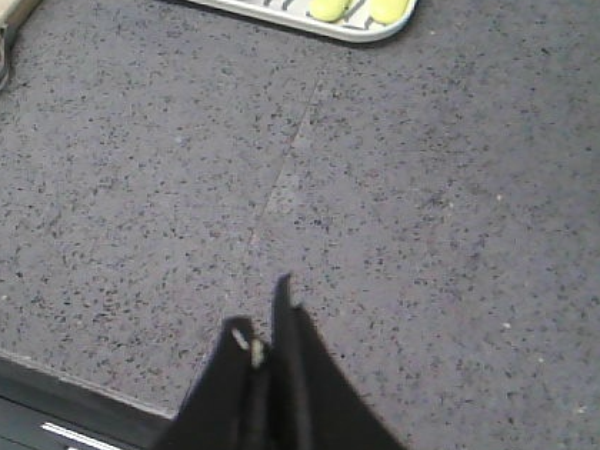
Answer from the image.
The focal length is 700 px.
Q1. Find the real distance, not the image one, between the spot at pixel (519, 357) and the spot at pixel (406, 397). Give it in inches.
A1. 2.2 inches

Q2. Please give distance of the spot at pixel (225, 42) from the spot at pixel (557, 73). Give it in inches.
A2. 7.9 inches

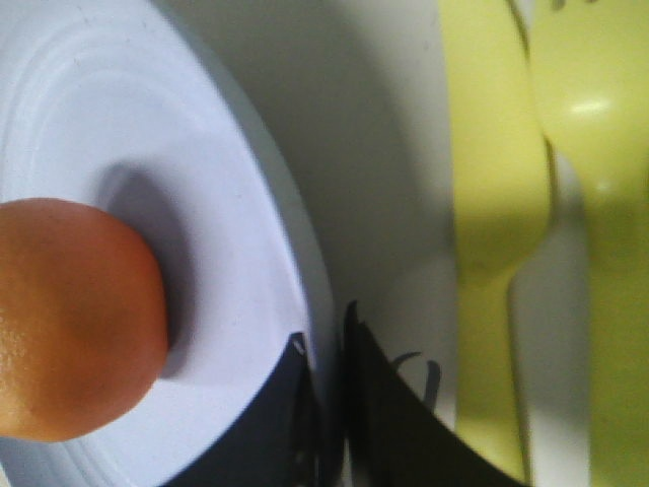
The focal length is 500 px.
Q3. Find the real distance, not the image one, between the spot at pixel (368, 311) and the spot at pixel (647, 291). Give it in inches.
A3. 2.8 inches

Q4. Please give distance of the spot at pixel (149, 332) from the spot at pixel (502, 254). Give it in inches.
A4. 3.9 inches

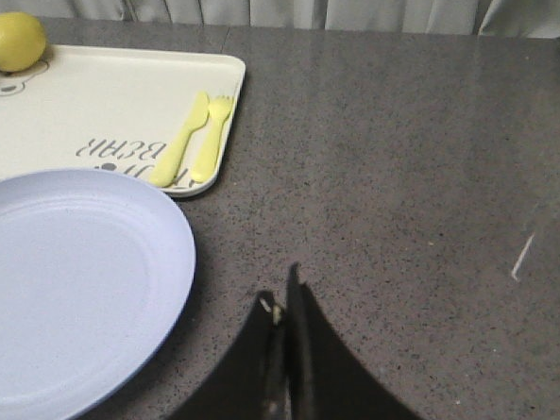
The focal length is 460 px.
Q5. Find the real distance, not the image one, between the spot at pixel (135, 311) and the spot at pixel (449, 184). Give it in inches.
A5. 11.8 inches

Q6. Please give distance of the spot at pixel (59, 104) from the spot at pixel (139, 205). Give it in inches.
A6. 8.5 inches

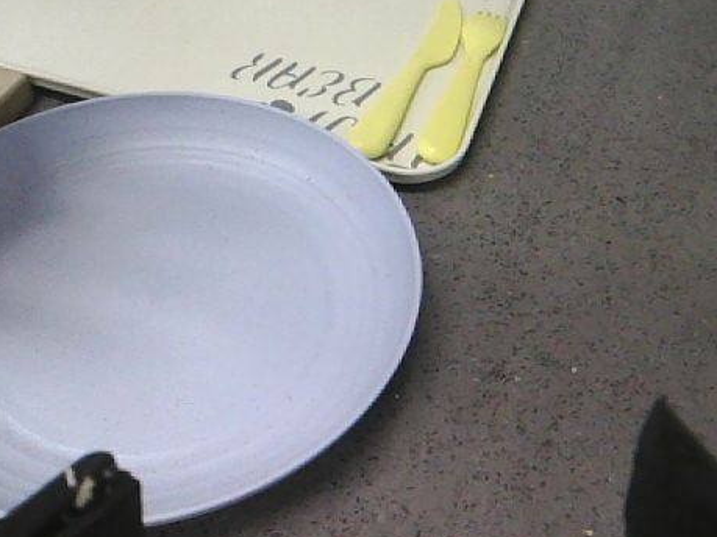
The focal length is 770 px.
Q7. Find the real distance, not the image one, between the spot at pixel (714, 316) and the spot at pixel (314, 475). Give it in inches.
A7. 7.7 inches

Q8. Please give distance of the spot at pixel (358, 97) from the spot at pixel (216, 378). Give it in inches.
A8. 7.8 inches

